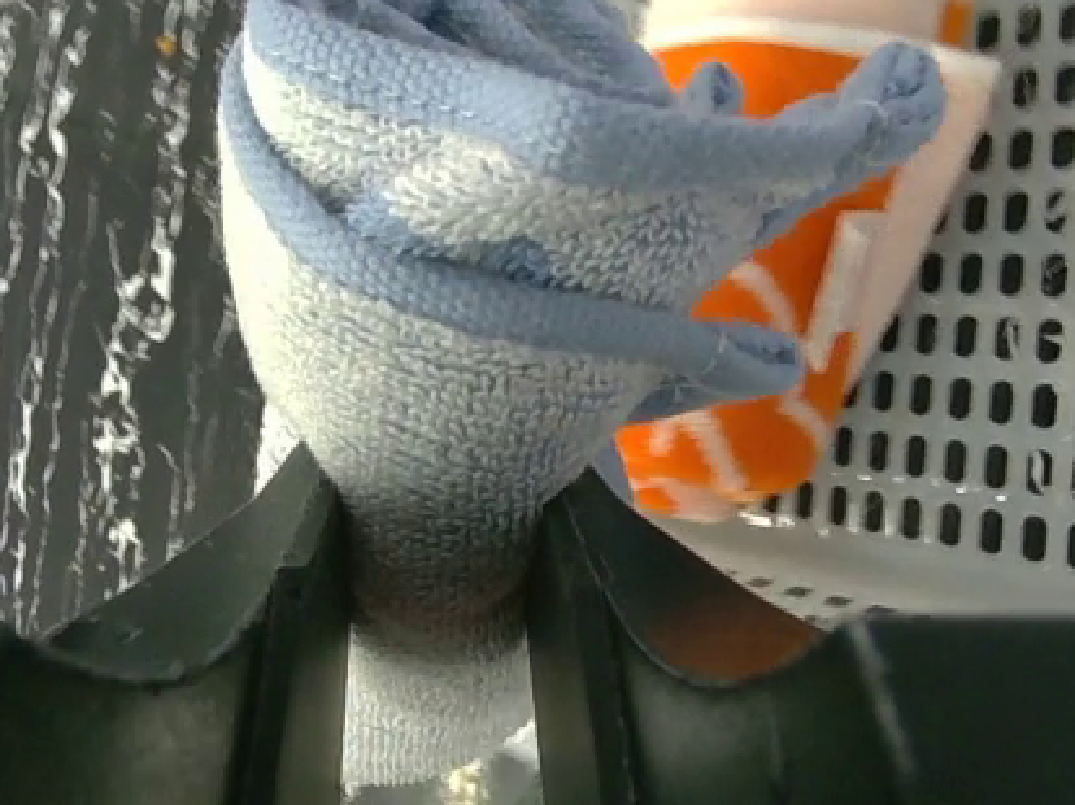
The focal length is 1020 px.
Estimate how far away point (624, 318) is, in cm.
9.7
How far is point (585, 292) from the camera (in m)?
0.095
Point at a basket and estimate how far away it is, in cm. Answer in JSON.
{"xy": [1050, 447], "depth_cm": 24.1}
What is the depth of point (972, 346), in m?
0.259
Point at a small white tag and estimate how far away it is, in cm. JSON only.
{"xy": [837, 305], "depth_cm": 23.8}
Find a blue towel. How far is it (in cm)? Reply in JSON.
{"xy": [484, 214], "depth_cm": 9.0}
